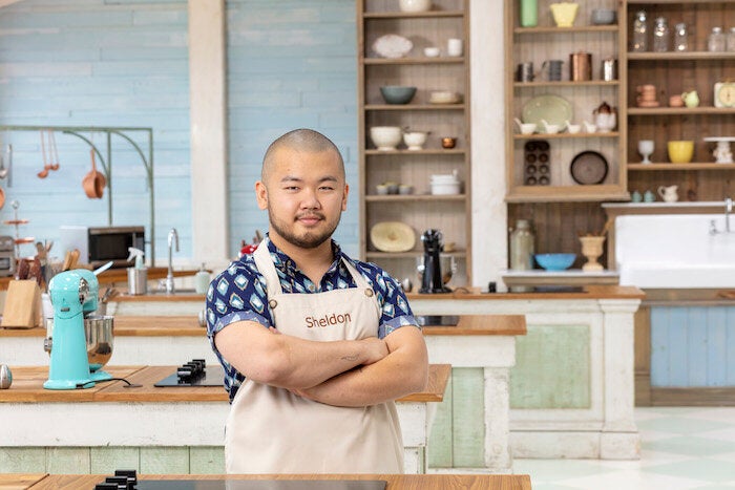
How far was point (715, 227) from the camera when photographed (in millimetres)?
7906

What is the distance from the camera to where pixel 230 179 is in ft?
30.4

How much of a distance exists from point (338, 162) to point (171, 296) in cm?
405

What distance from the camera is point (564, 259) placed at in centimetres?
768

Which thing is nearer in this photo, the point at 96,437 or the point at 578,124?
the point at 96,437

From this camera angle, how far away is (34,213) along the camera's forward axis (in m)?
9.31

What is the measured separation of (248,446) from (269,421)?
61mm

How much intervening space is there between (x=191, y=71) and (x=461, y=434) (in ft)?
17.1

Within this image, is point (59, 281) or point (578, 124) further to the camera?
point (578, 124)

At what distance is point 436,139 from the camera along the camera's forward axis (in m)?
8.31

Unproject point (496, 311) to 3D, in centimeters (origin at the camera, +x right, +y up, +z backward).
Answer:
(67, -35, -592)

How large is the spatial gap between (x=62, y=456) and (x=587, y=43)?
18.3 feet

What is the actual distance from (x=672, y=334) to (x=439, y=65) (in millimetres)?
2561

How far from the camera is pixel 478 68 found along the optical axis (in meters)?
7.75

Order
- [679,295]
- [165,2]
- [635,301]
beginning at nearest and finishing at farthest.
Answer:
1. [635,301]
2. [679,295]
3. [165,2]

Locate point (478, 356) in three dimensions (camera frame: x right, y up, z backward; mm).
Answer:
(460, -463, -4703)

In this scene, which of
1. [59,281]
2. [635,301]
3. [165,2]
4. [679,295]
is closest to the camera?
[59,281]

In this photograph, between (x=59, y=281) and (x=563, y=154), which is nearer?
(x=59, y=281)

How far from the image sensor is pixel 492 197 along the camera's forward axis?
782 cm

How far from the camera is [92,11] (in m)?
9.33

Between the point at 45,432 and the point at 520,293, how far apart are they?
3.33 meters

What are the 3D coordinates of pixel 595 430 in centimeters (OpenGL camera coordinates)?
(118, -96, -585)

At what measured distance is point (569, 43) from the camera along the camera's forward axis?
7812 millimetres
